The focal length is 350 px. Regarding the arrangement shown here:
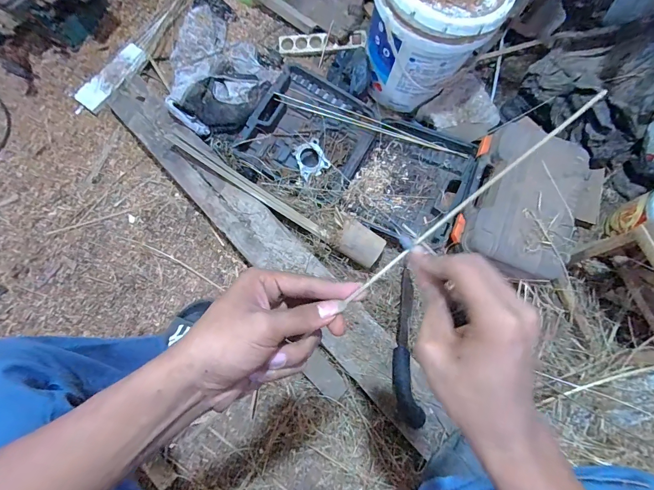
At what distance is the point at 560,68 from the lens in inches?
38.88

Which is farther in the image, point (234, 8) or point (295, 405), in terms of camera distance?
point (234, 8)

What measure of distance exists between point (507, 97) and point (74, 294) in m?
1.302

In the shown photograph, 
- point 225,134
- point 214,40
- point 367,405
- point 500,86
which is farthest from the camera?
point 500,86

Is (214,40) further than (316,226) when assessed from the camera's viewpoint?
Yes

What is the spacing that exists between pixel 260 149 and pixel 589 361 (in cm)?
90.4

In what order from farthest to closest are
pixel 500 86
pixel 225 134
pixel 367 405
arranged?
pixel 500 86
pixel 225 134
pixel 367 405

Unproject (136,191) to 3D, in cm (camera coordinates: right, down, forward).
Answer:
(-49.1, -13.8, 89.4)

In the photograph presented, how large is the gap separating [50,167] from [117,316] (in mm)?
479

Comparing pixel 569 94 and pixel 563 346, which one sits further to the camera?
pixel 569 94

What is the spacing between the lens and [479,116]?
950 mm

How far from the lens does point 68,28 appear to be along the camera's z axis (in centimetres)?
97.2

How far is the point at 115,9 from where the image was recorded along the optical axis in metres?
0.998

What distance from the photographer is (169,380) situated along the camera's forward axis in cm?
22.4

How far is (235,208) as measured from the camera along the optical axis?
0.816m

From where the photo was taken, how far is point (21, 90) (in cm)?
103.0

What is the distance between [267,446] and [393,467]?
25.2 cm

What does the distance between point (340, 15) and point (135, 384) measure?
3.843 ft

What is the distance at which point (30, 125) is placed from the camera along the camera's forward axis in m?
0.973

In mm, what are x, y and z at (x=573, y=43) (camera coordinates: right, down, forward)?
(760, -622, 1072)

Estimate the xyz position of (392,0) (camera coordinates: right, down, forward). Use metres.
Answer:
(0.136, -0.506, 0.718)

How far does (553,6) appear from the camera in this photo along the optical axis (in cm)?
108.0

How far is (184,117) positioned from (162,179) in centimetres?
17.3
